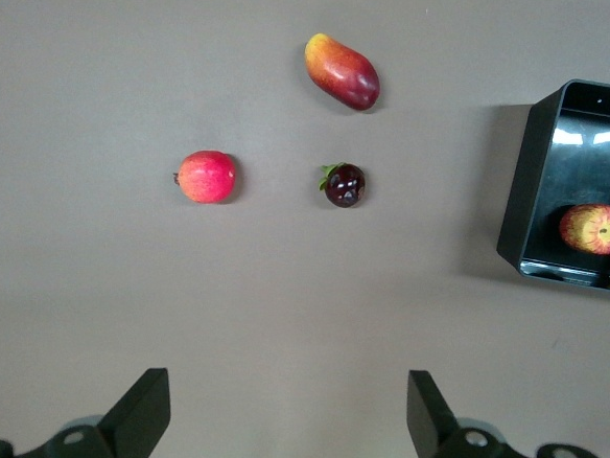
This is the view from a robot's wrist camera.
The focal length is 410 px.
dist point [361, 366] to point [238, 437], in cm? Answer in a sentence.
From point [361, 366] to point [238, 437] it is 24.7 centimeters.
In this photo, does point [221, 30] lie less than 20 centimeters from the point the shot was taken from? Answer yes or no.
No
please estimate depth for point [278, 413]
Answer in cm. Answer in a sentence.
Relative to the camera, point [278, 413] sits at a depth of 66.8 centimeters.
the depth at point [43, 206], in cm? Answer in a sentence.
The distance from the camera to point [43, 206] is 65.5 centimeters.
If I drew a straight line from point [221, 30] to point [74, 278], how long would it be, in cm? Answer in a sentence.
From point [221, 30] to point [74, 278] it is 45.6 centimeters.
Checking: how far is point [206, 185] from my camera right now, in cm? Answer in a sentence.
Relative to the camera, point [206, 185] sits at a depth of 56.0 centimeters.
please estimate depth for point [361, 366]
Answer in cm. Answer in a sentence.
Measured from the camera, point [361, 366] is 64.2 centimeters away.
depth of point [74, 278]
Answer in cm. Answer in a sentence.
Measured from the camera, point [74, 278] is 66.7 centimeters away.
